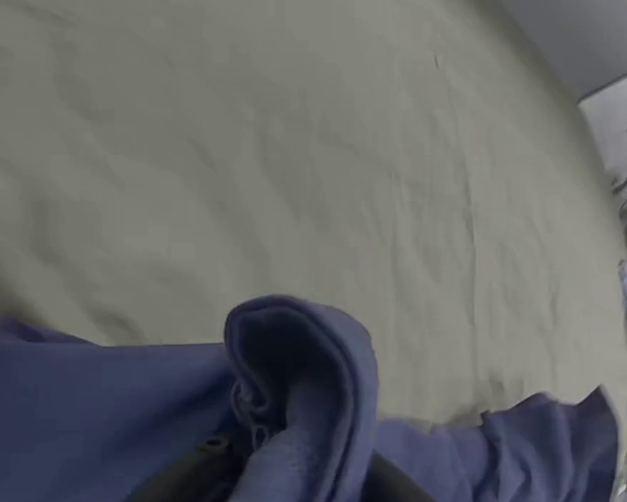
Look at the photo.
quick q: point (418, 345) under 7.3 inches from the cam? no
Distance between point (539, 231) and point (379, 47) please approximately 11.6 inches
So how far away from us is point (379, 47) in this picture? approximately 13.4 inches
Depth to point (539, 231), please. approximately 18.0 inches
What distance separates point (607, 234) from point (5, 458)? approximately 40.6 inches
